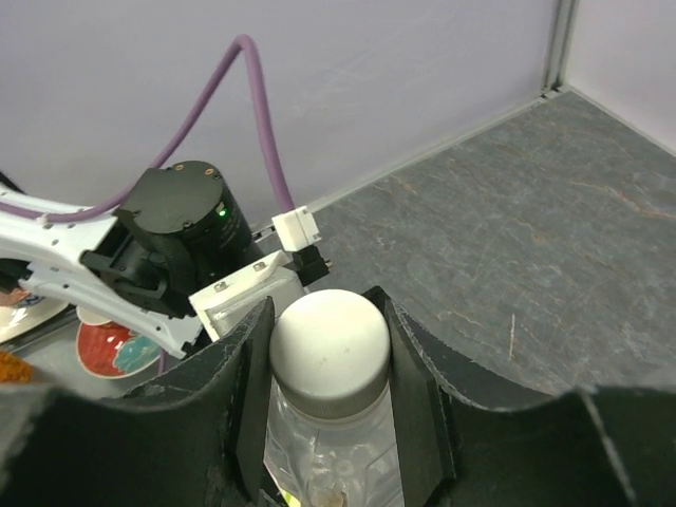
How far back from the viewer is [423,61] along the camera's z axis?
28.44 inches

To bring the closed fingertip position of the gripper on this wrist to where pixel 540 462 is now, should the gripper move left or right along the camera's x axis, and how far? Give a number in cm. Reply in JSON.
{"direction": "right", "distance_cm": 2.4}

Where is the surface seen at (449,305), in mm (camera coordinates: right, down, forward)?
(166, 76, 606)

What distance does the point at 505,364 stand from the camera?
0.538m

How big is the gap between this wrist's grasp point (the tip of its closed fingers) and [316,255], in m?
0.049

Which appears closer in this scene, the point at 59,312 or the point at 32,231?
the point at 32,231

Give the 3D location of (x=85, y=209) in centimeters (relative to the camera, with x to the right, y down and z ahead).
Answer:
(-22.1, -3.9, 36.0)

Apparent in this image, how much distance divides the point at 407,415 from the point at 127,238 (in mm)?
290

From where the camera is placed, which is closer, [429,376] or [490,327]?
[429,376]

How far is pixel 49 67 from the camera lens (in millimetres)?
527

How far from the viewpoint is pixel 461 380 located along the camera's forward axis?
0.079m

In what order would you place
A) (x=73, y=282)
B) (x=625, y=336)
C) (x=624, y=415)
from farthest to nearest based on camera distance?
(x=625, y=336) → (x=73, y=282) → (x=624, y=415)

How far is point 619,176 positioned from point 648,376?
1.081 ft

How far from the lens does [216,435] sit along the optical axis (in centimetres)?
7.5

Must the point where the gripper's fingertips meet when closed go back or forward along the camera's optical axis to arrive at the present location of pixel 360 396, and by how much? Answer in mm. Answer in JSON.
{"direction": "back", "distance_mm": 31}

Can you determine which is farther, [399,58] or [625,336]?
[399,58]

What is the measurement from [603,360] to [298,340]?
52.7cm

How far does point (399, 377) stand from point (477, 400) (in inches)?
2.09

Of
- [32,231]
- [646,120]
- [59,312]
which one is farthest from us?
[59,312]

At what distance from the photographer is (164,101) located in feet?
2.001

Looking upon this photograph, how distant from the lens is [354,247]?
2.337 ft

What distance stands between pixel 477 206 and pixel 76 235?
58.2cm

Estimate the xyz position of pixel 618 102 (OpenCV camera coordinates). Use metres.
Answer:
(0.508, -0.273, 0.735)

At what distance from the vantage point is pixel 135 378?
66.1cm

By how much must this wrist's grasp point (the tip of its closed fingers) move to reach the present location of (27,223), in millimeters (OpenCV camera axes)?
(-261, -47, 200)

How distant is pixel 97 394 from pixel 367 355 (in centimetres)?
70.0

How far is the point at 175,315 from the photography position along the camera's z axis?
319 mm
